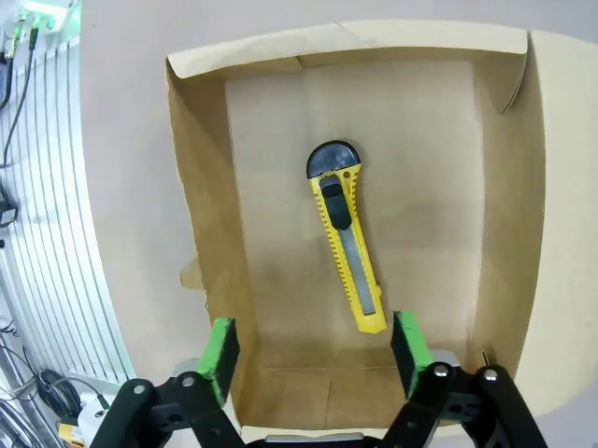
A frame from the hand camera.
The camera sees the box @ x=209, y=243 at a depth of 0.193 m.
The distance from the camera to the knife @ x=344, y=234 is 0.232 m.
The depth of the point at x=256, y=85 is 0.224 m.
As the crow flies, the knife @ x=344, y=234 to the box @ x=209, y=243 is 0.093 m.
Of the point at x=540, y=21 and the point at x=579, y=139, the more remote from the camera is the point at x=540, y=21.
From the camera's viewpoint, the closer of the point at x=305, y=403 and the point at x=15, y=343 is the point at x=305, y=403.
